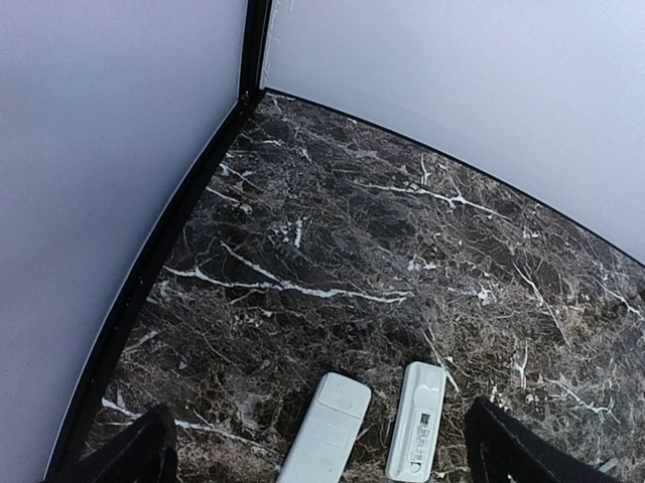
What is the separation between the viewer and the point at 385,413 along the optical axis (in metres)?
0.331

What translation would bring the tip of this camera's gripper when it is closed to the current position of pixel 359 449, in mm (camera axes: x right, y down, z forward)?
(44, 156, 215)

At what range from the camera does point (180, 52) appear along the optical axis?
0.314 metres

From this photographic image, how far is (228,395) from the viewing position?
0.310 meters

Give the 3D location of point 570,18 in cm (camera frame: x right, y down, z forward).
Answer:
(35.7, -31.2, 31.5)

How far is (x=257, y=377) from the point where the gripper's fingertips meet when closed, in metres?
0.253

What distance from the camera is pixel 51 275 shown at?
216 millimetres

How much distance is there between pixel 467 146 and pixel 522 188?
0.501 ft

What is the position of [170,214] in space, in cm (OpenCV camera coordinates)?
(-17.4, -3.4, 39.7)

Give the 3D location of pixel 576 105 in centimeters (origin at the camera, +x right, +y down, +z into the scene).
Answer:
(42.5, -22.2, 41.5)

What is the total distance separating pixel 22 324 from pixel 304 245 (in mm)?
309

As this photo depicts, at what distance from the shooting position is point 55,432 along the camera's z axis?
23.8 centimetres

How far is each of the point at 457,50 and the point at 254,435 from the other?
1.823ft

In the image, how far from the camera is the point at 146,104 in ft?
0.948

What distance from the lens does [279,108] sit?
52.6 cm

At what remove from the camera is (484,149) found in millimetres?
551

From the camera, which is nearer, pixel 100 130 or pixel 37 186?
pixel 37 186

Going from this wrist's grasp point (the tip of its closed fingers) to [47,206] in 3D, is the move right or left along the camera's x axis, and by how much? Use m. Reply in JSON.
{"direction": "left", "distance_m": 0.194}

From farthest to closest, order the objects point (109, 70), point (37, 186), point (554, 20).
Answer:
point (554, 20) > point (109, 70) > point (37, 186)

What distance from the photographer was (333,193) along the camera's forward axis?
46.0 centimetres

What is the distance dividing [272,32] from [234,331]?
453 millimetres

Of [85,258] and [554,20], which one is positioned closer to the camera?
[85,258]

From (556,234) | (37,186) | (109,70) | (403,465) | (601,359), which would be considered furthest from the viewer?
(556,234)

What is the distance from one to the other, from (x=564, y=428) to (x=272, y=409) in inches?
16.29

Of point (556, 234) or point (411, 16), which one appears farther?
point (556, 234)

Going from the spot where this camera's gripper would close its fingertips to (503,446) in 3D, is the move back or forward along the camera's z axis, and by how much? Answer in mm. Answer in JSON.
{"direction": "back", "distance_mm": 23}

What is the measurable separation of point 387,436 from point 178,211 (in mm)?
351
